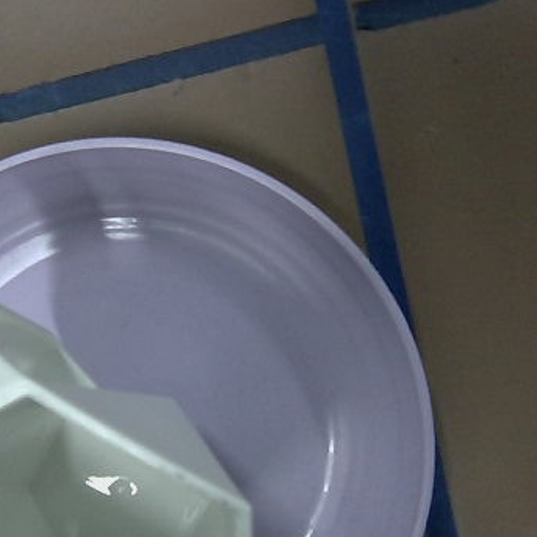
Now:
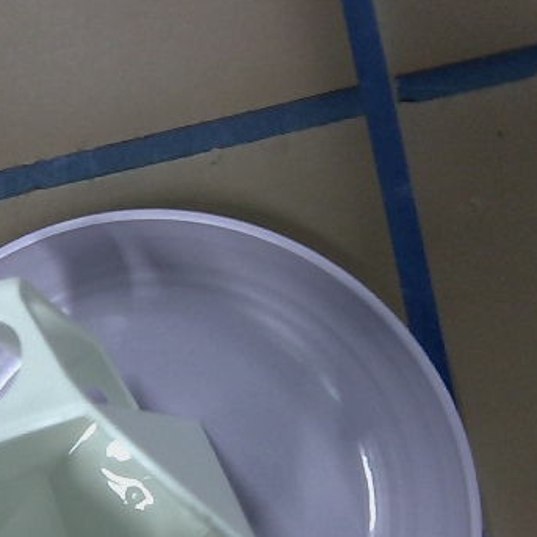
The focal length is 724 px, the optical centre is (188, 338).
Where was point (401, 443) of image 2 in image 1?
[359, 365]
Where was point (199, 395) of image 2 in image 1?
[165, 323]
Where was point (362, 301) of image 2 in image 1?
[320, 226]
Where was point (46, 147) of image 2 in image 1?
[9, 80]
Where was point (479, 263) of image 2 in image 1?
[436, 190]
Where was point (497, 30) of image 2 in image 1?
out of view
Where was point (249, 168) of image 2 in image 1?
[211, 98]
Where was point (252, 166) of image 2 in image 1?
[214, 96]
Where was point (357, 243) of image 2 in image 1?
[318, 172]
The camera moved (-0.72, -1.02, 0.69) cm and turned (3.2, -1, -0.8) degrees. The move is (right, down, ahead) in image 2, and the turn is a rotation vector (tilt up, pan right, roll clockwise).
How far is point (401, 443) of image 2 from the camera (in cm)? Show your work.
Same point in image 1: (359, 365)
Lens distortion: small
Corrected for the turn = (359, 365) rotated by (-3.2, 1, 0.8) degrees = (372, 408)
Disparity in y = 408 - 443 = -35 px
Pixels from centre = 408 - 338 = 70 px
Depth = (focal length × move down - pixels from centre × move ahead) / disparity = (724 × (-1.02) - 70 × 0.69) / (-35) = (-738.48 - 48.3) / (-35) = -786.78 / (-35) = 22.5 cm
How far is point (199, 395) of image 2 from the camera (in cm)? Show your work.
Same point in image 1: (165, 323)
Lens distortion: small
Corrected for the turn = (165, 323) rotated by (-3.2, 1, 0.8) degrees = (178, 363)
Disparity in y = 363 - 395 = -32 px
Pixels from centre = 363 - 338 = 25 px
Depth = (focal length × move down - pixels from centre × move ahead) / disparity = (724 × (-1.02) - 25 × 0.69) / (-32) = (-738.48 - 17.25) / (-32) = -755.73 / (-32) = 23.6 cm
